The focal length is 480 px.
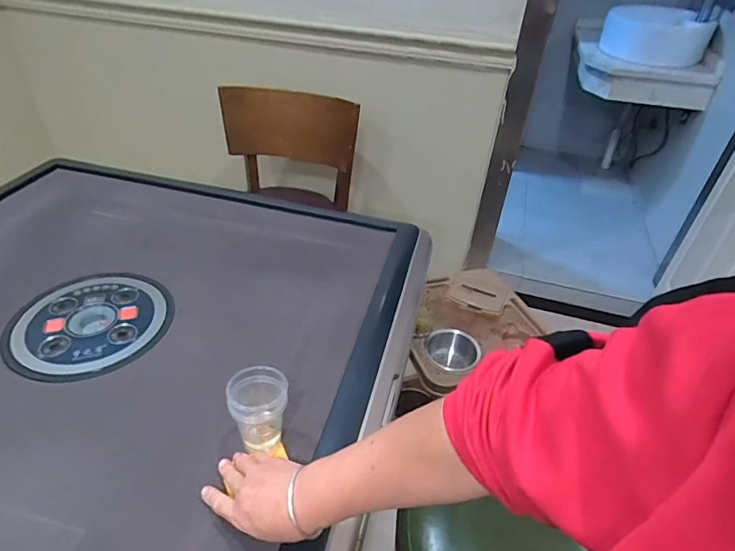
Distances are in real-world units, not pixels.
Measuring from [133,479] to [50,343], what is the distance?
0.279 m

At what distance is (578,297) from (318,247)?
4.707 feet

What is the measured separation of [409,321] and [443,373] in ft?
0.606

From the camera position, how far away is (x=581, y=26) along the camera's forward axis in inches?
90.30

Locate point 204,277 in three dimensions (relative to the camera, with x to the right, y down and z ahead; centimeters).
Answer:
(-28.6, 0.3, 83.7)

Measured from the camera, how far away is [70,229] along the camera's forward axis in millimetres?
935

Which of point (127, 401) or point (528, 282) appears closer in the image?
point (127, 401)

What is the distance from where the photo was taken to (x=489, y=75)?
159.0cm

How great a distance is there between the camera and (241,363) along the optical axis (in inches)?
27.85

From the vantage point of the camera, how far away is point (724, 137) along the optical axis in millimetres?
2133

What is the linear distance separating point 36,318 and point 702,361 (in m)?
0.840

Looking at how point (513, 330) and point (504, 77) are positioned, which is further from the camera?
point (504, 77)

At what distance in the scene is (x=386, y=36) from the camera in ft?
4.847

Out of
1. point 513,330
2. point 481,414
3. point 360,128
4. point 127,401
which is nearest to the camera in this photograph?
point 481,414

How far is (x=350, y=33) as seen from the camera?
146.5 centimetres

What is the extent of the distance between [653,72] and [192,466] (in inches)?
91.10

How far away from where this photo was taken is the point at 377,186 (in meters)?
1.794

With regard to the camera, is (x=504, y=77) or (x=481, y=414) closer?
(x=481, y=414)

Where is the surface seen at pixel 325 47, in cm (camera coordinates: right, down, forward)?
(-13.6, -72.8, 152.1)

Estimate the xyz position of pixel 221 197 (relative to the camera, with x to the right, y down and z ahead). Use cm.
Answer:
(-32.0, -17.1, 104.3)

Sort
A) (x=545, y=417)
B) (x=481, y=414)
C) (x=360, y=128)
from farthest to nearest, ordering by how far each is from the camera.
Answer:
(x=360, y=128), (x=481, y=414), (x=545, y=417)

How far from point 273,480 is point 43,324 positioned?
48.7 cm

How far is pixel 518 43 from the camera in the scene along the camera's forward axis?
5.134ft
